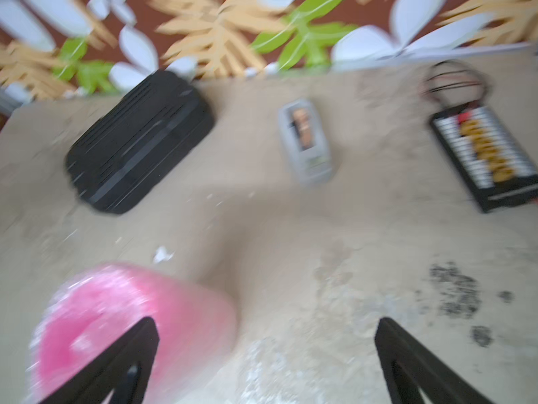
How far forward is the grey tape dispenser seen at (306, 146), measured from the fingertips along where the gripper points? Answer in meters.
About 0.257 meters
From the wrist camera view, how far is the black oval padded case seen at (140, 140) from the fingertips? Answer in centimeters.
About 35.6 centimeters
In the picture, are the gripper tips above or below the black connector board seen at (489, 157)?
Below
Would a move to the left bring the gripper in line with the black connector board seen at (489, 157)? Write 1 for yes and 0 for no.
0
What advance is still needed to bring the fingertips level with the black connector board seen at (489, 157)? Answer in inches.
About 8.3 inches
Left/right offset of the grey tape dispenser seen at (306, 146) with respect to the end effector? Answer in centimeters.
Right: 5.5 centimeters
